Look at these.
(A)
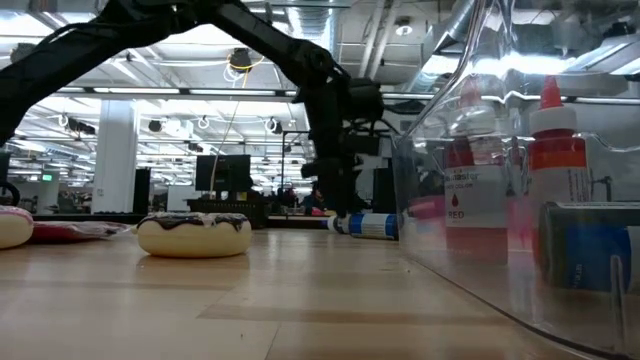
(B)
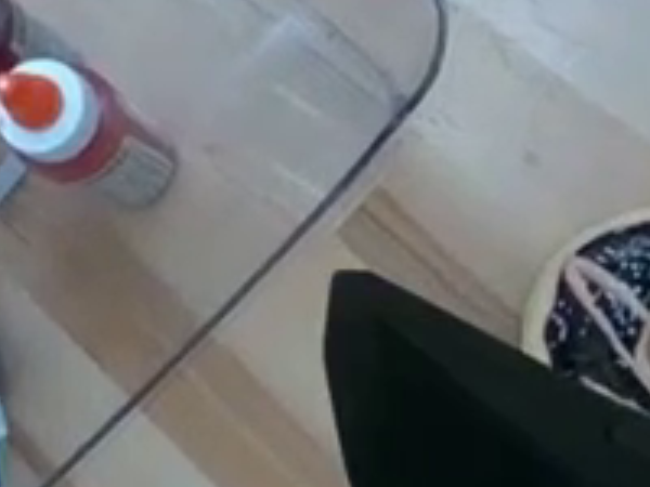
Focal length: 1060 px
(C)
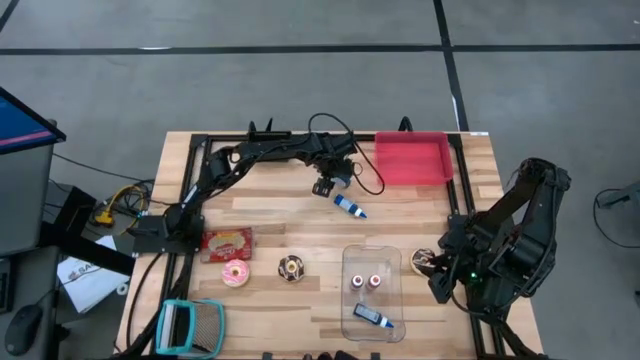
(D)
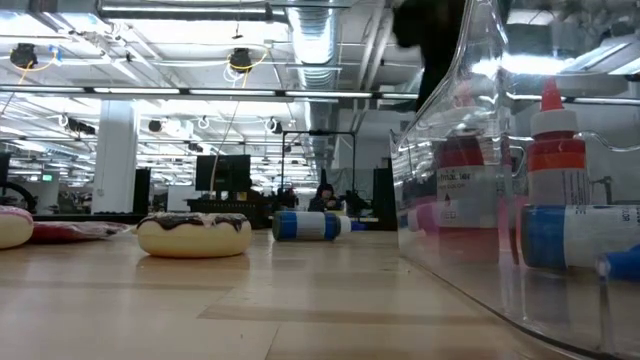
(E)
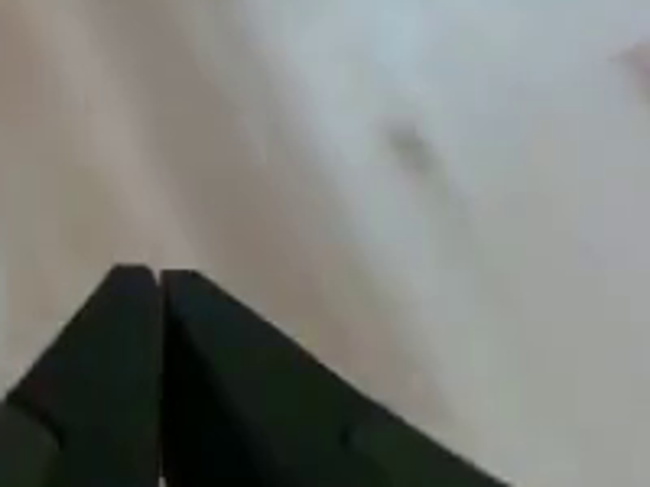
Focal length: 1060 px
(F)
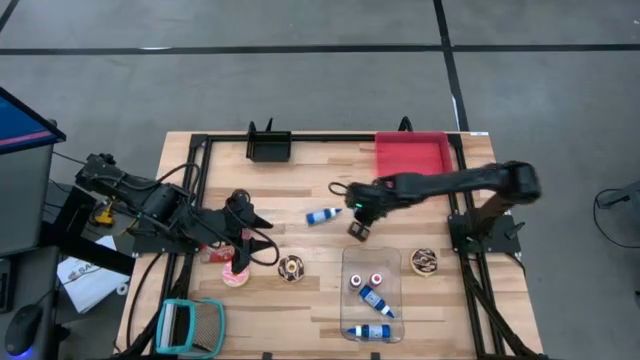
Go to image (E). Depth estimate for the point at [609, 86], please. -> 10.6 inches.
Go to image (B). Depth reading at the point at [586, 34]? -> 14.7 inches.
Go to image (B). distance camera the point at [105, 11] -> 15.3 inches.
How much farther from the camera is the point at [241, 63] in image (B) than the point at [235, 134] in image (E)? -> 4.8 inches.
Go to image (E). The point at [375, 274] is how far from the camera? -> 10.4 inches.
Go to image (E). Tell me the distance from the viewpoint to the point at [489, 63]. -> 10.5 inches.
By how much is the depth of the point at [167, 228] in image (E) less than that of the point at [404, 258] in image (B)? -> 4.5 inches.
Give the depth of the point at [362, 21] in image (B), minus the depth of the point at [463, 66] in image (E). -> 4.5 inches.
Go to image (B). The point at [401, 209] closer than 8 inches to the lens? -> Nope.
